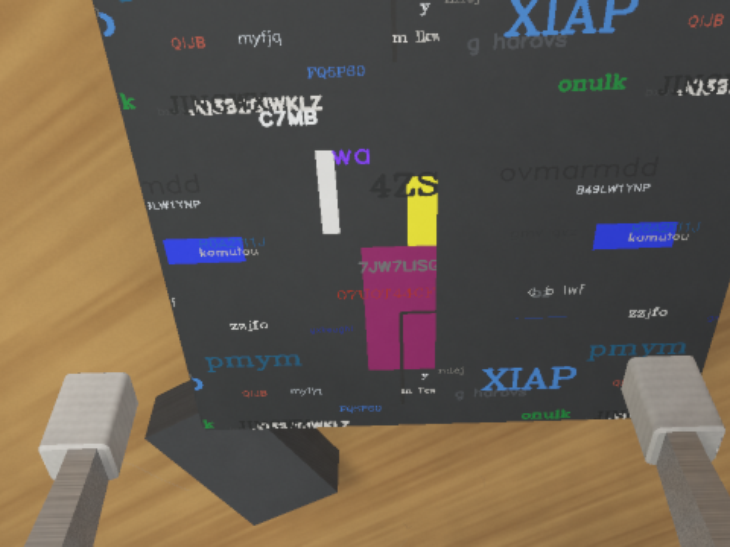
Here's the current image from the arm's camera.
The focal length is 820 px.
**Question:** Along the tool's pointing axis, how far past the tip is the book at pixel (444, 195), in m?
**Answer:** Roughly 0.048 meters.

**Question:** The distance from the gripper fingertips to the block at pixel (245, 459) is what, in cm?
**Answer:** 12.5 centimeters from the fingertips.

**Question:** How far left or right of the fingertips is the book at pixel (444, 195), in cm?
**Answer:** For the book at pixel (444, 195): 1.4 centimeters right.

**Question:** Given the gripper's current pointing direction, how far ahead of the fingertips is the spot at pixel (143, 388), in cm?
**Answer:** I'd say 8.0 centimeters.

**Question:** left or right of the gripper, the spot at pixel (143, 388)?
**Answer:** Left, as far as I can tell.

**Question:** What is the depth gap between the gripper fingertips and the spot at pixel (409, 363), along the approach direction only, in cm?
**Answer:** Around 4.7 centimeters forward.

